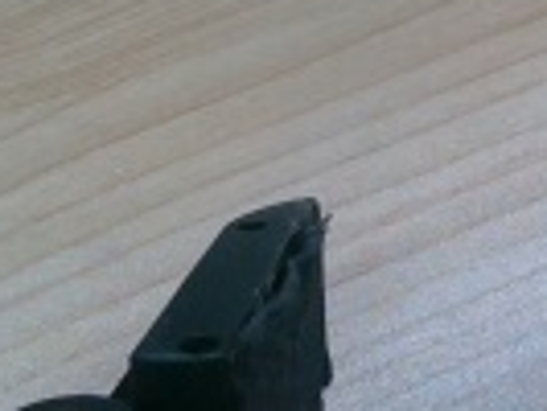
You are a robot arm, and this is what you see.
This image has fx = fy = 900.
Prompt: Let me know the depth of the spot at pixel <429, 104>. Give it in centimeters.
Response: 15.1 cm.

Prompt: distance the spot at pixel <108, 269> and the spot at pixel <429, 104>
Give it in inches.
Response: 2.3 in.

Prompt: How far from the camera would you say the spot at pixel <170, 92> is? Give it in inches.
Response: 6.3 in.

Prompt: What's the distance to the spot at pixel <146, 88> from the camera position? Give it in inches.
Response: 6.4 in.

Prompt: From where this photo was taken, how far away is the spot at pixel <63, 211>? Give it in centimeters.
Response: 14.7 cm.

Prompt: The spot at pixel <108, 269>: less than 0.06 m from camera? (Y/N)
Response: N.

